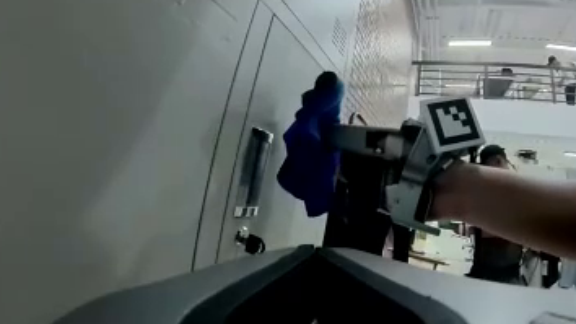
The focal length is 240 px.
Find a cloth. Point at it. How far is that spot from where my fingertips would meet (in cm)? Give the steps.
Where the fingertips would meet: pixel (331, 243), depth: about 11.0 cm
Cloth: pixel (311, 145), depth: about 28.2 cm
Ahead = object depth - fingertip depth = 28.2 - 11.0 = 17.2 cm
Right of the fingertips: about -1.1 cm
Down from the fingertips: about -3.6 cm
Total distance = sqrt(ahead^2 + right^2 + down^2) = sqrt(17.2^2 + (-1.1)^2 + (-3.6)^2) = 17.6 cm
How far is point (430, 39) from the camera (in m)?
5.589
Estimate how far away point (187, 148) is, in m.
0.203
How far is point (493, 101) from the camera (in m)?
4.732
